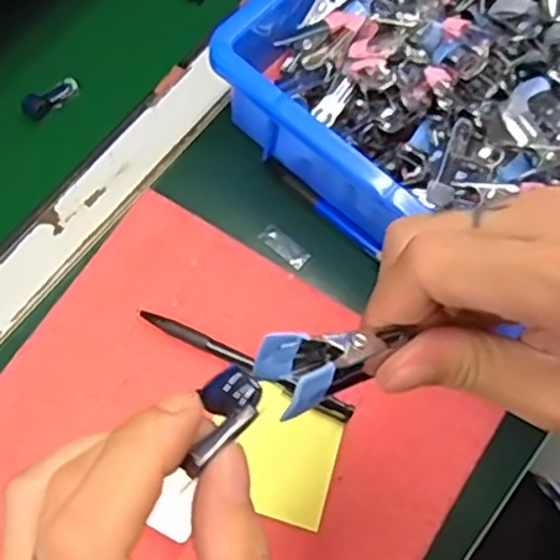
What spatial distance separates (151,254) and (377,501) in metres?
0.21

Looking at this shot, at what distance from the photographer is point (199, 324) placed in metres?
0.43

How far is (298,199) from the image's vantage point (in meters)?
0.48

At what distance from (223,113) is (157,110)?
1.86 inches

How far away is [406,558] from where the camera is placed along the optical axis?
39.8 cm

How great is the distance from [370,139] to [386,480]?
0.21 metres

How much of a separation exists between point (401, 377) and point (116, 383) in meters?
0.23

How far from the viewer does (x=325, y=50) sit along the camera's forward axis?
1.477 feet

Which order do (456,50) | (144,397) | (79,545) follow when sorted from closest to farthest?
(79,545) → (144,397) → (456,50)

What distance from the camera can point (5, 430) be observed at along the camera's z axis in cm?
39.0

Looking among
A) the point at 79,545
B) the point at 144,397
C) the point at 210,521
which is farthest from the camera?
the point at 144,397

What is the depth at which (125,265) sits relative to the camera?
44.4 cm

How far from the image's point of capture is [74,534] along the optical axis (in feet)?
0.48

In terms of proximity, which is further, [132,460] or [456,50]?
[456,50]

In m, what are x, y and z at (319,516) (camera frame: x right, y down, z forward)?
(0.021, 0.137, 0.399)

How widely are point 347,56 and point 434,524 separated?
0.29 m

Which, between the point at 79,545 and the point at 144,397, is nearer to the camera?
the point at 79,545

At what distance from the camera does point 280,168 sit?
1.582 feet

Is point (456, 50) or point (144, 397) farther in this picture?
point (456, 50)

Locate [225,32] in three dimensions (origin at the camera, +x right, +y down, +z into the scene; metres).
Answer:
(-0.035, -0.147, 0.425)

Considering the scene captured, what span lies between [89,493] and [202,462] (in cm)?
4.9

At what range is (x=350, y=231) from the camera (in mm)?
472

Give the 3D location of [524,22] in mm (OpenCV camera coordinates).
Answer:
(142, -152, 446)
